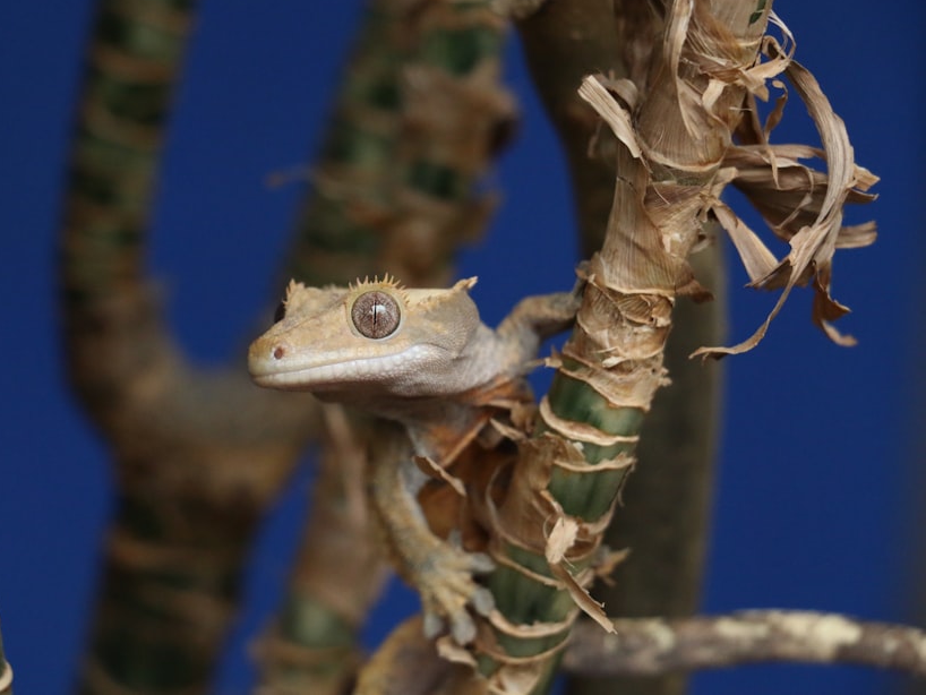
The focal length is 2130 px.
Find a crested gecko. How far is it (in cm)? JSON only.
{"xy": [411, 403], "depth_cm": 31.5}
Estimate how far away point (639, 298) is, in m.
0.28
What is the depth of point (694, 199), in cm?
27.4
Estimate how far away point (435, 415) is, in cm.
31.9
